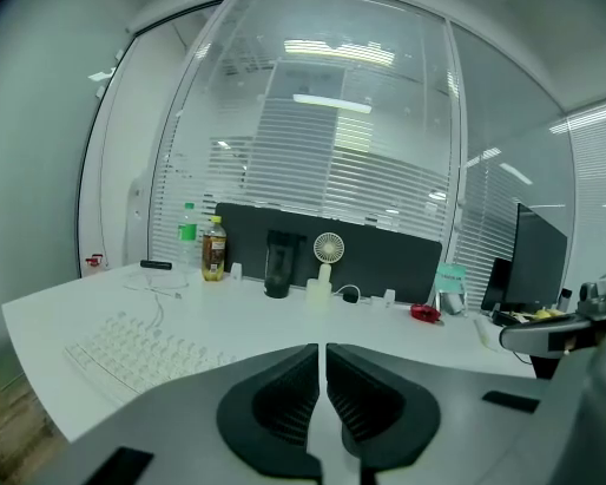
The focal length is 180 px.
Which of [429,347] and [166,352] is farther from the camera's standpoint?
[429,347]

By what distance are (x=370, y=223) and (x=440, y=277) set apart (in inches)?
12.79

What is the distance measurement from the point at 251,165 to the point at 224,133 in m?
0.199

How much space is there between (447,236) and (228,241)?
80.1 centimetres

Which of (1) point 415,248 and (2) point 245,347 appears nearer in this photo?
(2) point 245,347

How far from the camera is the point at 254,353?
0.869 ft

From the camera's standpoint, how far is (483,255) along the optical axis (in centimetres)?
52.7

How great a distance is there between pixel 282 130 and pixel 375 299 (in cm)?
69.4

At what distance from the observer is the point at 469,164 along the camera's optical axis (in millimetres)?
516

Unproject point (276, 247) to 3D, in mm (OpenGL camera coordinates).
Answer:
(-73, -13, -487)

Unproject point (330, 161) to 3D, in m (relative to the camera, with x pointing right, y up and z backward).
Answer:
(0.096, 0.295, -0.612)

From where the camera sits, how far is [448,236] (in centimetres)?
54.8

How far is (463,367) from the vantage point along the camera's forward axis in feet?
0.748

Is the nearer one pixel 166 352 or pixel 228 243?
pixel 166 352

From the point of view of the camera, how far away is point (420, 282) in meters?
0.533

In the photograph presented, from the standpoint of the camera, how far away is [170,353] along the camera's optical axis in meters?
0.201

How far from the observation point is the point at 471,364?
0.235 meters
